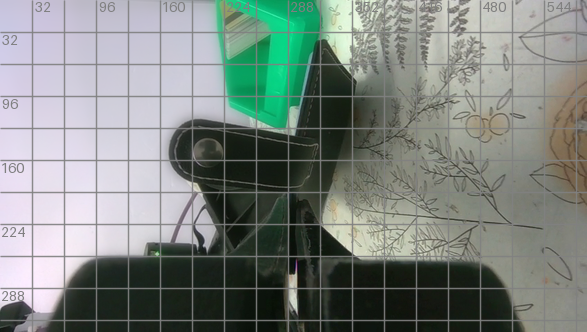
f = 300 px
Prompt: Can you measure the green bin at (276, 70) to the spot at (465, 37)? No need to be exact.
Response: 18 centimetres

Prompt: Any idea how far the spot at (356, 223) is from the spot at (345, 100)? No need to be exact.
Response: 10 centimetres

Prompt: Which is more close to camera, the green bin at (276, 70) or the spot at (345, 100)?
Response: the spot at (345, 100)

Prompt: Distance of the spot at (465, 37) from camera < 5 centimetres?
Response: no

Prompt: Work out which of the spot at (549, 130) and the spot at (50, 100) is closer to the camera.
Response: the spot at (549, 130)

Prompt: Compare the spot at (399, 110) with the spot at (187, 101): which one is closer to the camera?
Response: the spot at (399, 110)

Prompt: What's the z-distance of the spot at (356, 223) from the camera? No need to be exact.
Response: 24 centimetres

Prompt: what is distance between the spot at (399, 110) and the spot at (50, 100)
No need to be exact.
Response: 84 centimetres

